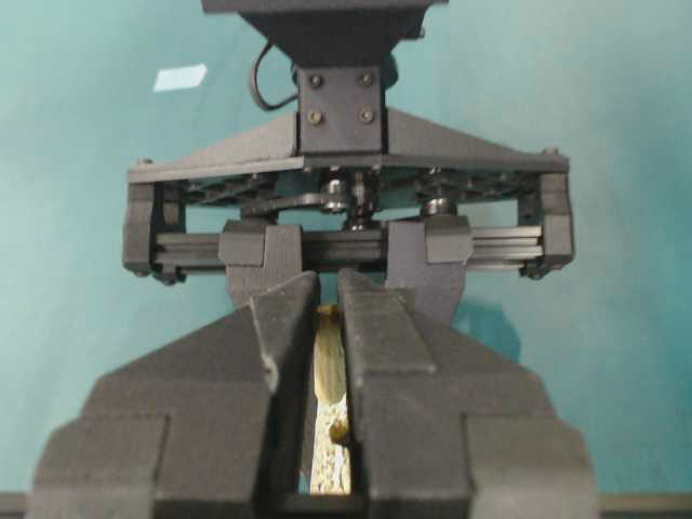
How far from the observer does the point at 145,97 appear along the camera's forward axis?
14.75 inches

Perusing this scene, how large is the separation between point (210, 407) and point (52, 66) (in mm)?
371

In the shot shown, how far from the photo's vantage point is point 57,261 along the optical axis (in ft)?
1.025

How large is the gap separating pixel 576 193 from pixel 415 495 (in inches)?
10.21

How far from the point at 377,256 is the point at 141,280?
0.400 feet

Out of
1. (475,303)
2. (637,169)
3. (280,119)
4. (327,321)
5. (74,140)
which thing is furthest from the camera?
(74,140)

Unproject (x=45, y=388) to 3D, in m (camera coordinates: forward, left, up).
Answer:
(0.274, 0.115, -0.047)

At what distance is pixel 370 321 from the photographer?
11.6 centimetres

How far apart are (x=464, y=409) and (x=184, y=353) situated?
0.041 meters

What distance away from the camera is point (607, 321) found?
0.272 metres

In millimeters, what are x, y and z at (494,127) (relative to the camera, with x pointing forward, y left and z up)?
(340, -74, 69)

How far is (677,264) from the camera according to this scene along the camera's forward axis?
28.5cm

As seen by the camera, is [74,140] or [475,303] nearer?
[475,303]

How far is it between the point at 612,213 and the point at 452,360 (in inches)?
9.21

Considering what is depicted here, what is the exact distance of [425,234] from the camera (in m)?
0.220

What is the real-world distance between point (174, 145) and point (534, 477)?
0.305 meters

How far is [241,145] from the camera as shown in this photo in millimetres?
224

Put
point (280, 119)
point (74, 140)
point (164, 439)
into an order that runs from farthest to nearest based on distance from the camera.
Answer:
point (74, 140) → point (280, 119) → point (164, 439)

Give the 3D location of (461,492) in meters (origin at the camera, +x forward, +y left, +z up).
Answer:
(0.078, -0.013, -0.025)

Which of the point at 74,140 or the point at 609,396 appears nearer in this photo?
the point at 609,396

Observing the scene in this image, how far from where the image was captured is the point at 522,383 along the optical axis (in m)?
0.087

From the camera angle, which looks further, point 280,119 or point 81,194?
point 81,194

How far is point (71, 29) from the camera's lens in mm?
416
